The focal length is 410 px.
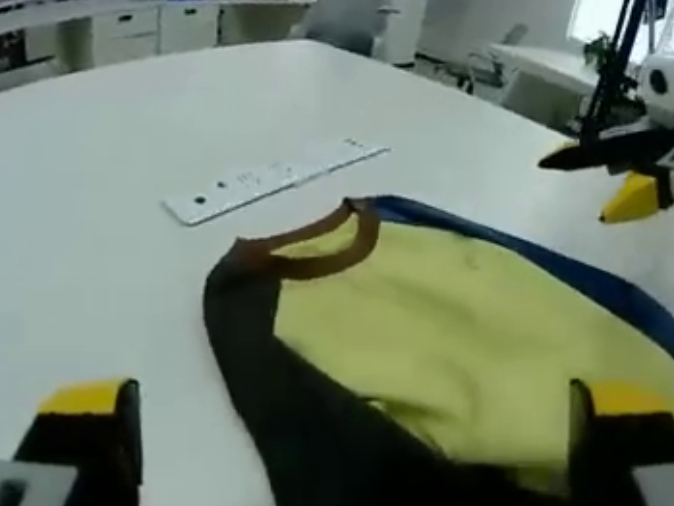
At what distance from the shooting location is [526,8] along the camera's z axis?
3.77 metres

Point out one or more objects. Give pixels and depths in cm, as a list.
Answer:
- folded garment [458, 350]: 24.9 cm

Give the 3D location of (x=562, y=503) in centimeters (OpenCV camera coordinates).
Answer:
(11.7, 13.8, 16.3)

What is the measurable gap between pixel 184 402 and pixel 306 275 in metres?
0.13

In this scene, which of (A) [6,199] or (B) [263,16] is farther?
(B) [263,16]

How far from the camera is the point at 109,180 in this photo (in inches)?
14.66

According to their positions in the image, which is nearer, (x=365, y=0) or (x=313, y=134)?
(x=313, y=134)

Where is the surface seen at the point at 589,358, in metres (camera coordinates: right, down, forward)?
(0.166, 0.074, 0.227)

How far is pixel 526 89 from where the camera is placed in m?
2.12

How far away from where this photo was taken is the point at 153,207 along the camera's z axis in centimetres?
35.0

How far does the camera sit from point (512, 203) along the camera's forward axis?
454 millimetres

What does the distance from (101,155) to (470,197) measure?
0.43 metres

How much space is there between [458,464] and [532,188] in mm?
429

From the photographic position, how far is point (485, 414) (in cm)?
19.3

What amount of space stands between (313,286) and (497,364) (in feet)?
0.46

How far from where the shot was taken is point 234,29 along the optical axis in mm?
2317

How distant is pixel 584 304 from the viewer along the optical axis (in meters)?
0.28

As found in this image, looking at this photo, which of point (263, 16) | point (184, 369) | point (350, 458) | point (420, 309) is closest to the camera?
point (350, 458)
